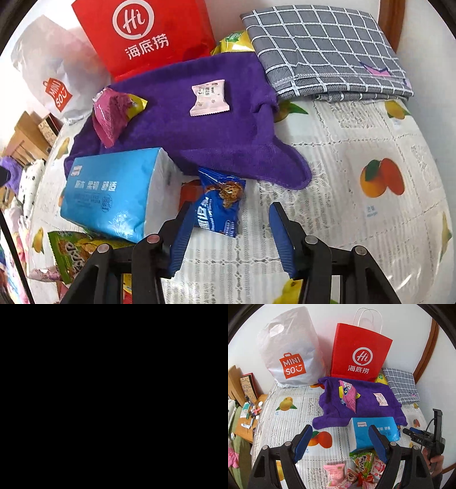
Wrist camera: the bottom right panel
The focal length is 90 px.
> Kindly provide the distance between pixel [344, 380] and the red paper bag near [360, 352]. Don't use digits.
Fourteen centimetres.
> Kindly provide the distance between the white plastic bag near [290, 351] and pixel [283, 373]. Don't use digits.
Ten centimetres.
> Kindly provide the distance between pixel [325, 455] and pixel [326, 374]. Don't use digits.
Thirty-three centimetres.
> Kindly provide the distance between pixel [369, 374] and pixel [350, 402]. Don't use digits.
Eighteen centimetres.
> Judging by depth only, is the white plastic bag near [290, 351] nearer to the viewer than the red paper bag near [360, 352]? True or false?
True.
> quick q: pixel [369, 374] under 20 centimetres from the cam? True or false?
False.
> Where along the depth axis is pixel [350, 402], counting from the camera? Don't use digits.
Twenty-nine centimetres.
